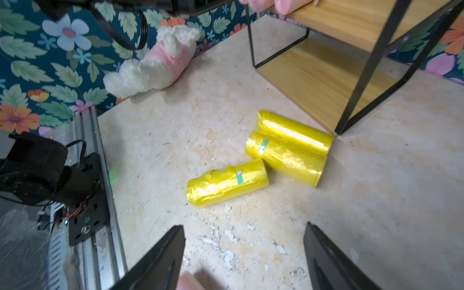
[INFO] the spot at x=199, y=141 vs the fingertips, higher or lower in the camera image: higher
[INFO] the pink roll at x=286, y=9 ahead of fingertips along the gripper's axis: 0.246 m
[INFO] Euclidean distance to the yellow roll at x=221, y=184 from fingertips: 0.177 m
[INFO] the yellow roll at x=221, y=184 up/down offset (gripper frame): down: 0.092 m
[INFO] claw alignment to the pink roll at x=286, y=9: right: 0.068 m, up: 0.146 m
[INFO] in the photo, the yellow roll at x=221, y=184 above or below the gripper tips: above
